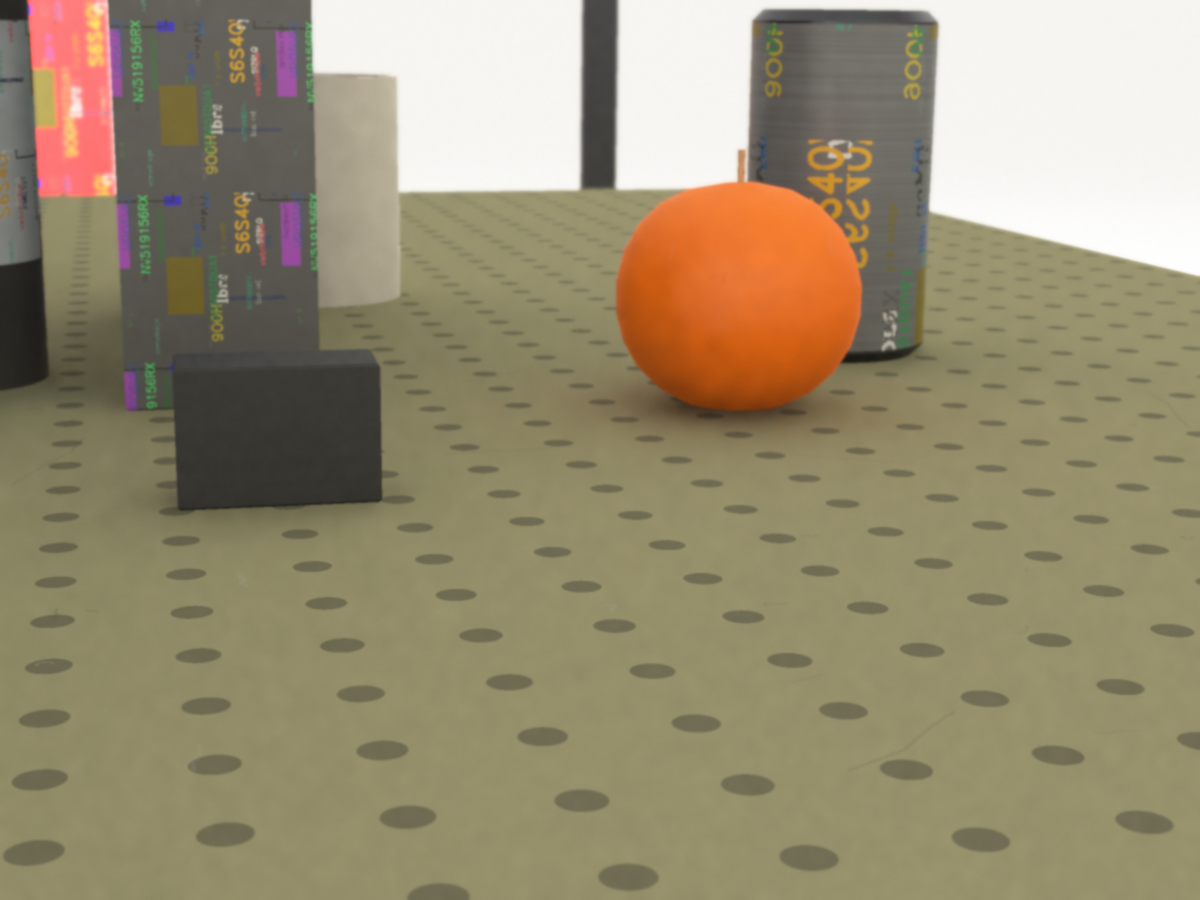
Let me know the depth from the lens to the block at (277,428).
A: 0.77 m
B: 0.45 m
B

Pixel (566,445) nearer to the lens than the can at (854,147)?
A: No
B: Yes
B

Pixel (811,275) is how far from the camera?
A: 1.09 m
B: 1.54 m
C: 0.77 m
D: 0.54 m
D

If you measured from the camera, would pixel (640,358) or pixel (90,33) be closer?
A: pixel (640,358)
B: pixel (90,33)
A

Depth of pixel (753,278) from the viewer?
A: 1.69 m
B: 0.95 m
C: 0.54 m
C

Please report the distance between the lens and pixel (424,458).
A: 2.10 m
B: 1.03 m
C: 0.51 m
C

